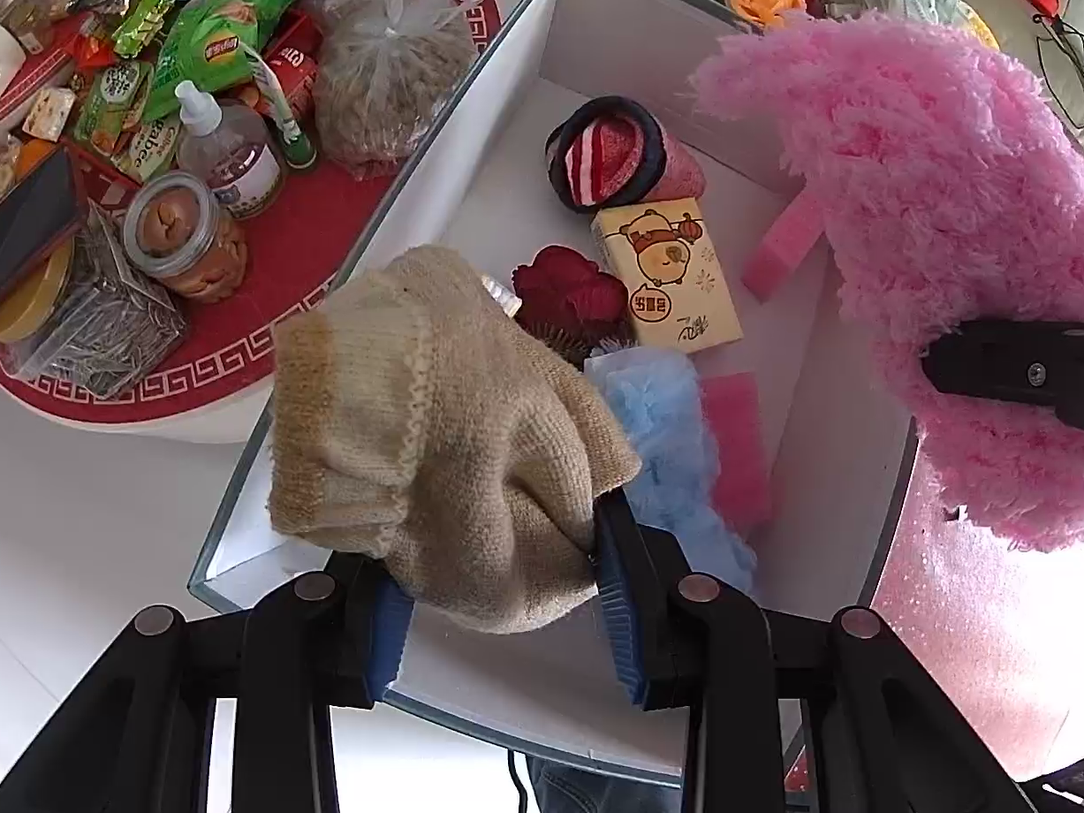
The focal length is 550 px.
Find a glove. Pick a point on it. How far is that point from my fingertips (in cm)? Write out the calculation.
Where the fingertips would meet: at (506, 486), depth ≈ 13.1 cm
Glove: at (446, 448), depth ≈ 7.4 cm
Ahead = object depth − fingertip depth = 7.4 − 13.1 = -5.7 cm
Right of the fingertips ≈ -0.8 cm
Down from the fingertips ≈ -2.0 cm
Total distance = √(ahead² + right² + down²) = √((-5.7)² + (-0.8)² + (-2.0)²) = 6.1 cm
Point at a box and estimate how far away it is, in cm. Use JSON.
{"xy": [618, 33], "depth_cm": 23.1}
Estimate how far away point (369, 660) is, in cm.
6.7
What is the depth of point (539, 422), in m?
0.086
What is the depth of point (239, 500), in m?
0.137
